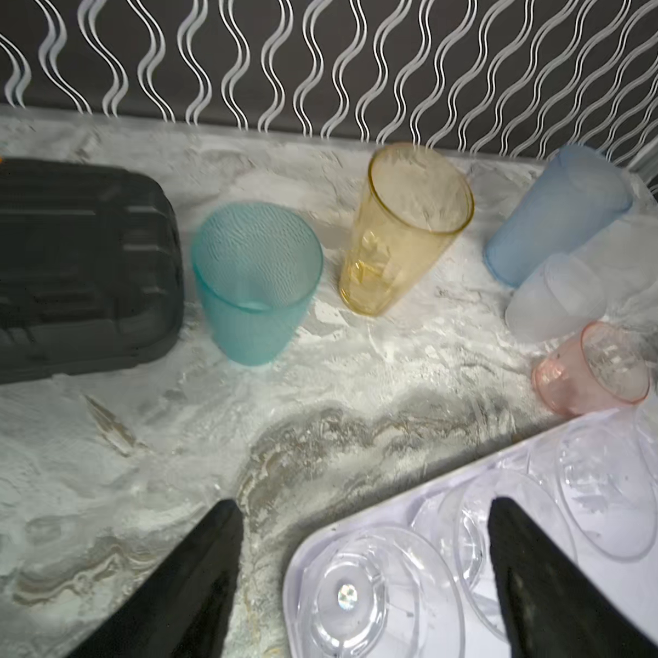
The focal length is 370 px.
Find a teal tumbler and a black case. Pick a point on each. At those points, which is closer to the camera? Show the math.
Teal tumbler: at (257, 256), depth ~ 27.3 cm
Black case: at (16, 264), depth ~ 22.7 cm
Comparison: 22.7 < 27.3
Closer: black case
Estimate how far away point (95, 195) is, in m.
0.263
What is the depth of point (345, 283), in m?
0.344
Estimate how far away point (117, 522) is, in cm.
23.8
